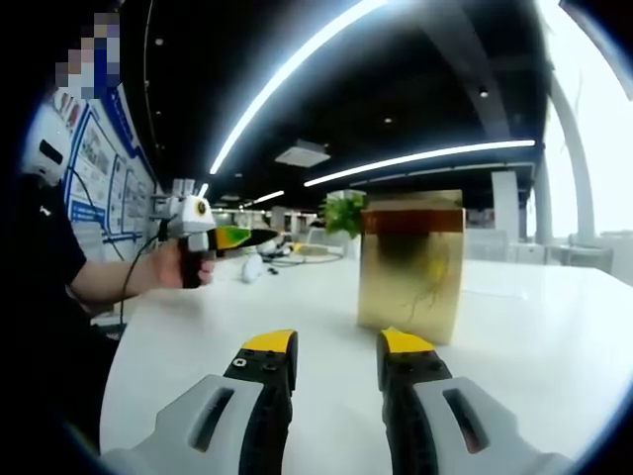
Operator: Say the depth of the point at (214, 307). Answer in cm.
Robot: 29.4 centimeters
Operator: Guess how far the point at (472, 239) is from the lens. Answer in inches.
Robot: 40.1 inches
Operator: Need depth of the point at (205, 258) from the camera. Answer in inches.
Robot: 11.5 inches
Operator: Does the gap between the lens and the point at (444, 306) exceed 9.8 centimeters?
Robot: yes
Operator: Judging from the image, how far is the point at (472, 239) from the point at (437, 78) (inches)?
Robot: 91.0 inches
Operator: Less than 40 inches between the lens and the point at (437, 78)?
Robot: no
